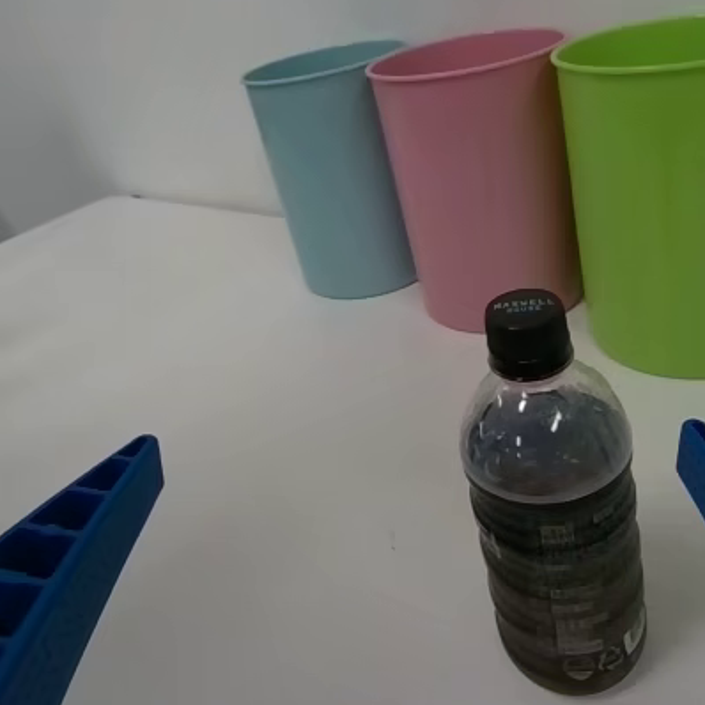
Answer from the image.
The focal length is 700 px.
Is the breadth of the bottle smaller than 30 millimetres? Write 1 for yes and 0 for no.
0
